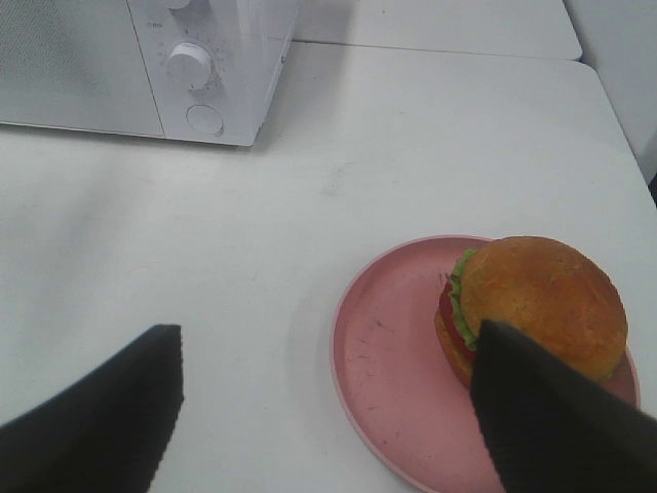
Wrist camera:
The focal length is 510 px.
> Give me the depth of the microwave @ (155, 62).
18.4 inches
> Determine whether the round pink plate @ (390, 359) is positioned at a distance of less than 20 inches from the camera. (yes/no)
Yes
> Quick check: how far is the round pink plate @ (390, 359) from the burger @ (539, 302)?
4.9 inches
> Would you say the point at (152, 257) sits under 32 inches away from the camera? (yes/no)
Yes
> Between the burger @ (539, 302) and the point at (333, 23), which is further from where the shot was taken?
The point at (333, 23)
> i need the depth for the point at (132, 145)
21.7 inches
> Camera-wise, the point at (434, 193) or the point at (351, 48), which is closer?
The point at (434, 193)
